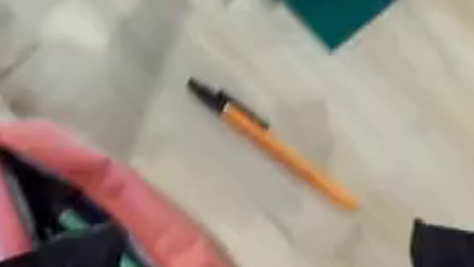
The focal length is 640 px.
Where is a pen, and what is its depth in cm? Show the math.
Location: (241, 117)
Opposite edges: (190, 79), (356, 206)
Size in pixels = √((356 − 190)² + (206 − 79)²) = 209 px
Physical size ≈ 14.7 cm
Distance from the camera = focal length × physical size ÷ size in pixels = 640 × 14.7 ÷ 209 = 45.0 cm
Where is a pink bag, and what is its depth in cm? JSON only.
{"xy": [39, 178], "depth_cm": 38.9}
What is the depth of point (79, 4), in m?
0.47
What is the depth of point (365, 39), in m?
0.46
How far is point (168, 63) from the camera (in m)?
0.46
